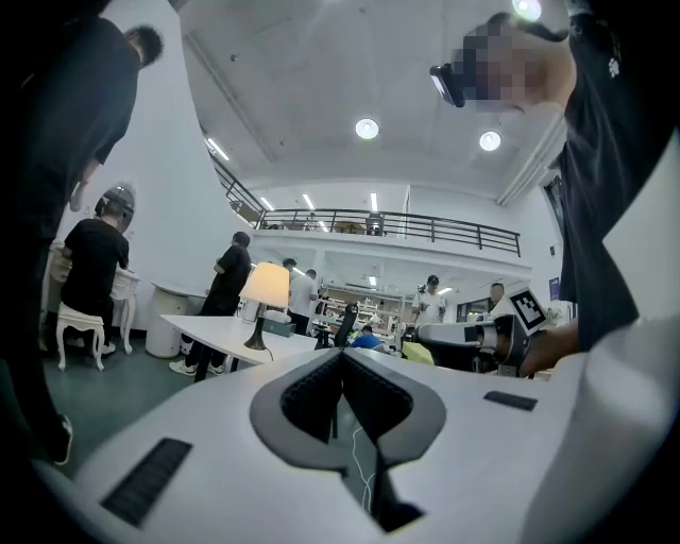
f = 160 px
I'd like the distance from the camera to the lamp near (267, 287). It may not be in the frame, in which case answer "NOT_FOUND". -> 2.0 feet
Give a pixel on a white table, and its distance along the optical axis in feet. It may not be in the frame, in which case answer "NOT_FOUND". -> (214, 332), 2.0 feet
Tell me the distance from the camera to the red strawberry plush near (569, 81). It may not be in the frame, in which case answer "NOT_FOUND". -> NOT_FOUND
